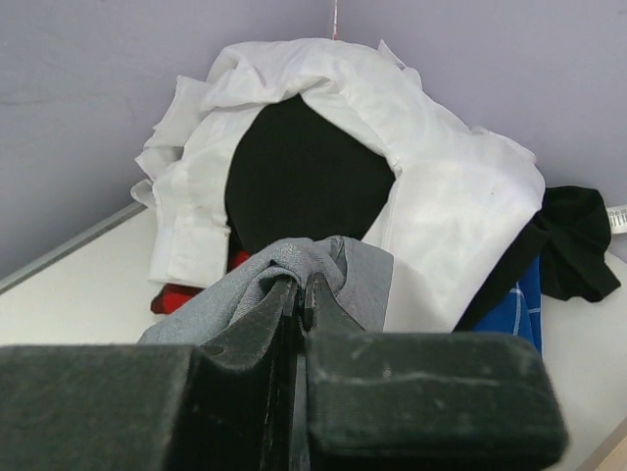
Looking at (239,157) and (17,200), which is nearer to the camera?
(239,157)

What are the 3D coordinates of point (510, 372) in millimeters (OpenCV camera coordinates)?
(16, 12, 32)

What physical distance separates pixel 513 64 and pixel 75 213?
50.0cm

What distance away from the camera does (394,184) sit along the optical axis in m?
0.28

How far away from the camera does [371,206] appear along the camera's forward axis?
11.26 inches

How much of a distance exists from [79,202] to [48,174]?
50 millimetres

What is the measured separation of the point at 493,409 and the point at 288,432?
2.03 inches

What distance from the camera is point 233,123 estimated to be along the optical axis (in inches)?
13.64

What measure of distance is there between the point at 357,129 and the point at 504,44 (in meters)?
0.21

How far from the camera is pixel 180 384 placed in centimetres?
3.1

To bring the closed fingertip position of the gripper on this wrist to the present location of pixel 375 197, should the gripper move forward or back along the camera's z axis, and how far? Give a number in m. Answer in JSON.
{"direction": "forward", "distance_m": 0.137}

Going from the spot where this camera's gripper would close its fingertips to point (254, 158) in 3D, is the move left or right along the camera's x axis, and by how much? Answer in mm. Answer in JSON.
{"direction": "left", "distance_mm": 51}

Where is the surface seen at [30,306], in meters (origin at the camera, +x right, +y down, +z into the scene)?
(-0.287, 0.073, 0.377)

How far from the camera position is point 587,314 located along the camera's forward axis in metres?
0.38

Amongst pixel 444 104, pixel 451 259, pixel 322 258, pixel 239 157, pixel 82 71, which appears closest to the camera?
pixel 322 258

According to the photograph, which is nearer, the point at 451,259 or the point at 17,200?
the point at 451,259

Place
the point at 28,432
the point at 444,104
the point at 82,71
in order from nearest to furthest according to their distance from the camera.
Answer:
the point at 28,432, the point at 82,71, the point at 444,104

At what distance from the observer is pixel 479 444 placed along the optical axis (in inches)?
1.11

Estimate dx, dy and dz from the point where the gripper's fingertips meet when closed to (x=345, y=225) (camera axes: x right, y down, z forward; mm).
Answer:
(21, -22, 133)

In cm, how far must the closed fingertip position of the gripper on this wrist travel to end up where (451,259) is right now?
15.6

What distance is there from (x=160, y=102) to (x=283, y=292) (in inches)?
14.92

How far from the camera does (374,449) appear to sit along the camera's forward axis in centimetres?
2.8

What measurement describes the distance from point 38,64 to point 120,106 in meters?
0.08

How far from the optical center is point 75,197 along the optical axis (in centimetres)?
42.4

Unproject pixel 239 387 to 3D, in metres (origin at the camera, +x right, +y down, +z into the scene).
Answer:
(-0.009, 0.018, 0.044)

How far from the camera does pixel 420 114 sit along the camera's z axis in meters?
0.31
